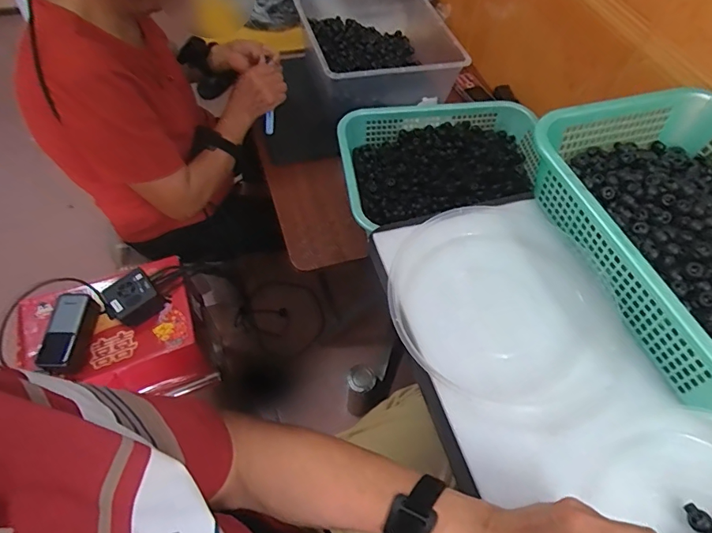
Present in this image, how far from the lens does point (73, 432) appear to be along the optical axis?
23.4 centimetres

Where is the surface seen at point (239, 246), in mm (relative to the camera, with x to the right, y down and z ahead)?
(-265, -46, 1043)

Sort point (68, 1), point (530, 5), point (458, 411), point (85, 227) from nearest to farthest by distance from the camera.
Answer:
point (458, 411) → point (68, 1) → point (530, 5) → point (85, 227)

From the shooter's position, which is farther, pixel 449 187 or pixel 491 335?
pixel 449 187

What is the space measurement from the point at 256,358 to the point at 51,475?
3.729ft

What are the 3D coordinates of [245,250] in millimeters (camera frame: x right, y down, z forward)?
(-256, -37, 1056)

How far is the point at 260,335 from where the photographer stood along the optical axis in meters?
1.33

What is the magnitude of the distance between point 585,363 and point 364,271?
0.83 metres

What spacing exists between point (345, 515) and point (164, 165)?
0.62 meters

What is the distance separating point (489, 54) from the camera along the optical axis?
4.013ft

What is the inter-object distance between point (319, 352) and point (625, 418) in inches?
38.13

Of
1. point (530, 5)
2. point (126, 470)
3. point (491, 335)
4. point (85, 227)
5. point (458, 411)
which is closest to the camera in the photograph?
point (126, 470)

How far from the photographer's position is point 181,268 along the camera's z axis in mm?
860

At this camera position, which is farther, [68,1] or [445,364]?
[68,1]

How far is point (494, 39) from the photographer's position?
119.6cm

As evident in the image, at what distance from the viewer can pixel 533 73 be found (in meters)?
1.23

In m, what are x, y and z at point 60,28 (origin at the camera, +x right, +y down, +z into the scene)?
(-0.422, -0.340, 0.654)

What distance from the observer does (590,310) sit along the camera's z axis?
19.97 inches

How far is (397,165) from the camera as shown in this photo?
0.87m

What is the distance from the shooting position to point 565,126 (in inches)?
22.12

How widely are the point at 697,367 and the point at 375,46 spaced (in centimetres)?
90.2

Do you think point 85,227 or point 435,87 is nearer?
point 435,87

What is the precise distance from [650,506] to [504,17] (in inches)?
44.64
